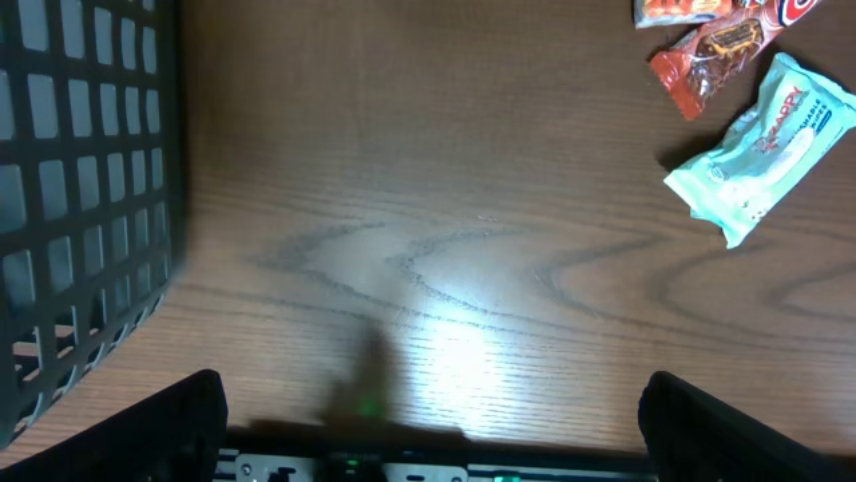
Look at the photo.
<question>Along the approach direction, how far is the red-and-orange snack packet at (693,67) past the fingertips? No need to be exact. Answer in a sentence.</question>
<answer>Projected onto the approach axis, the distance from the fingertips to the red-and-orange snack packet at (693,67) comes to 247 millimetres.</answer>
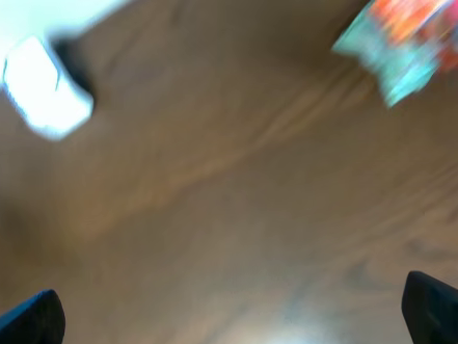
<question>Along the approach direction, how far is the pale green packet at (404,63) past the fingertips? No need to be exact. Answer in a sentence.</question>
<answer>Projected onto the approach axis, the distance from the fingertips to the pale green packet at (404,63) comes to 348 millimetres.</answer>
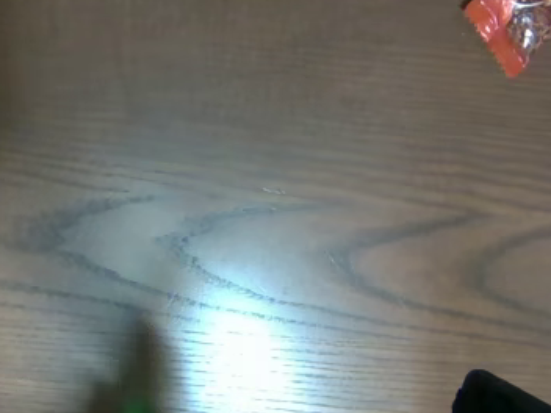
<question>Along the approach direction, how far is the red snack packet at (515,14) past the fingertips? No need to be exact. Answer in a sentence.</question>
<answer>Projected onto the approach axis, the distance from the fingertips to the red snack packet at (515,14) comes to 249 millimetres.</answer>
